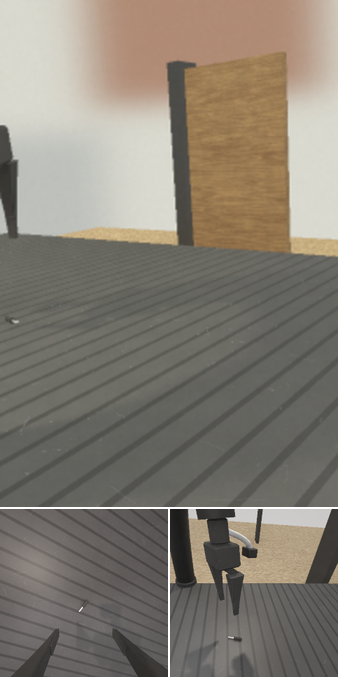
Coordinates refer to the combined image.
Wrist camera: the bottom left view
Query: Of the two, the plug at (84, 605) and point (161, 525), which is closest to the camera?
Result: plug at (84, 605)
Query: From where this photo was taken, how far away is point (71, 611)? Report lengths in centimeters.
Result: 25.2
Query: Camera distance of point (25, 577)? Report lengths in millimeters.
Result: 210
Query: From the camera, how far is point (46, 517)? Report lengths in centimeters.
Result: 20.9
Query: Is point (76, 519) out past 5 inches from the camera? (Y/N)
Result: Y.
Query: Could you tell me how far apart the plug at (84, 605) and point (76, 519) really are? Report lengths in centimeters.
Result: 24.2
